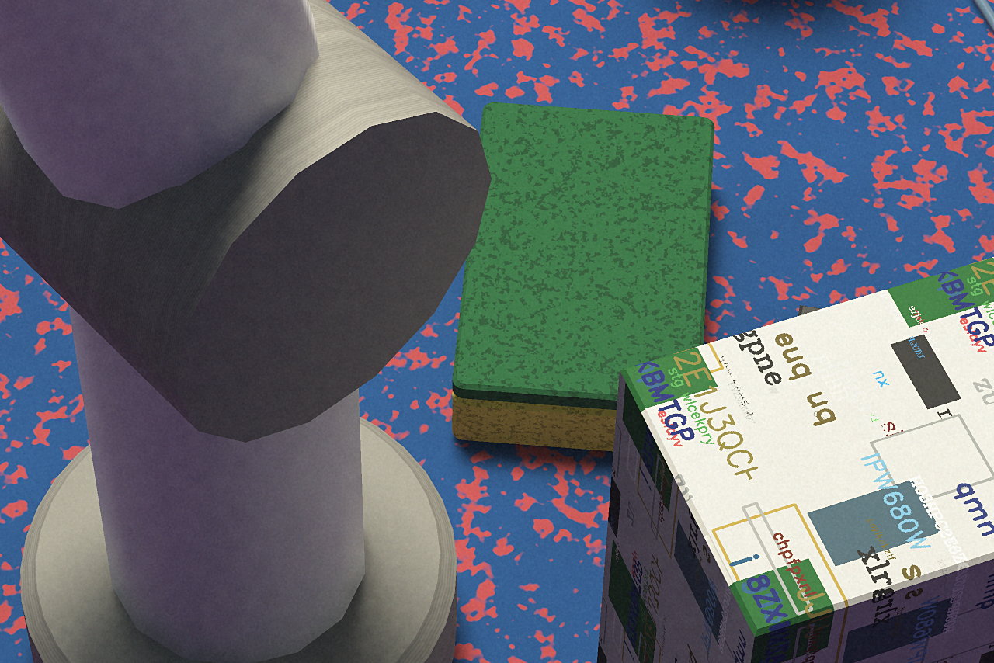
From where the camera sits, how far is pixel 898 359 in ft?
1.781

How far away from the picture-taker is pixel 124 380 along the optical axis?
0.623m

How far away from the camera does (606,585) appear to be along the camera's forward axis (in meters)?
0.595

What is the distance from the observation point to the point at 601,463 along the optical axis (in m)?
0.777

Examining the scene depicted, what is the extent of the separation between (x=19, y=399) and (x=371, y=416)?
0.293 feet

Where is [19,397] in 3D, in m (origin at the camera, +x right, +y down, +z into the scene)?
(-0.121, 0.017, 0.787)

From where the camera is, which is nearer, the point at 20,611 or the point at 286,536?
the point at 286,536

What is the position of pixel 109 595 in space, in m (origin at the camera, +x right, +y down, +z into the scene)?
(-0.089, 0.060, 0.710)

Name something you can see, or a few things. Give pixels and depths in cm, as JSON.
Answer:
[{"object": "sponge", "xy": [578, 269], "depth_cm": 78.3}]

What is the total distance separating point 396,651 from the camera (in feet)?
2.305

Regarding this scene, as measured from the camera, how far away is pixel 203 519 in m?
0.654

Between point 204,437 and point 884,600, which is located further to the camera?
point 204,437

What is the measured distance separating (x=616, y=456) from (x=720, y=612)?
4.7 centimetres

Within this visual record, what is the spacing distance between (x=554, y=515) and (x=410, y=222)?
0.629 ft

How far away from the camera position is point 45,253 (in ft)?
1.922

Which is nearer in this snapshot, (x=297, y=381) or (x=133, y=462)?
(x=297, y=381)

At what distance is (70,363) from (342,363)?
0.203 meters

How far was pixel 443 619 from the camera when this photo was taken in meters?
0.712
